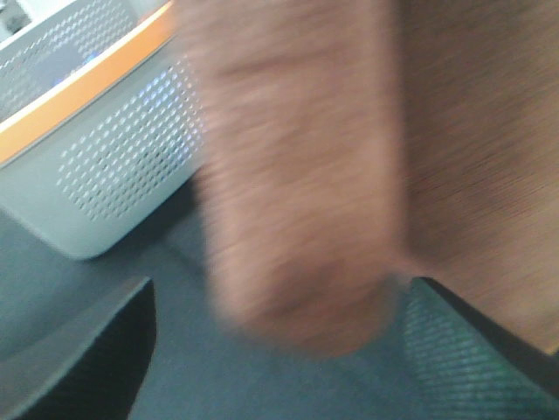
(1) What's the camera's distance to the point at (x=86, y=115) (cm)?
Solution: Approx. 41.3 cm.
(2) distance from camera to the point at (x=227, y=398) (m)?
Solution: Approx. 0.377 m.
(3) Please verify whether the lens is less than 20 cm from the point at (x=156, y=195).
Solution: No.
